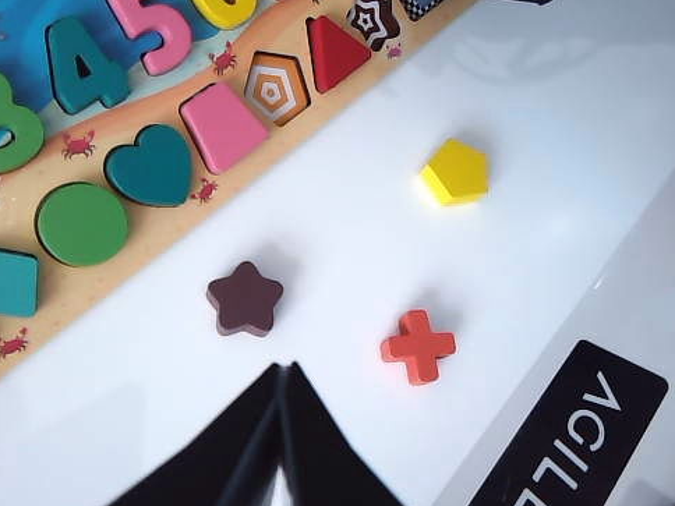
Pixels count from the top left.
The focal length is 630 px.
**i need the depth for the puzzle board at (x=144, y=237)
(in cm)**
27.2 cm

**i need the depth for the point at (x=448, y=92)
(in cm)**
36.1 cm

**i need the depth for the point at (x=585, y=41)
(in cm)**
40.8 cm

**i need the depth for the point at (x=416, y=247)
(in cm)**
32.5 cm

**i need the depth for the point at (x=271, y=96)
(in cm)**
31.4 cm

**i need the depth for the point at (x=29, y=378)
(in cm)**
24.7 cm

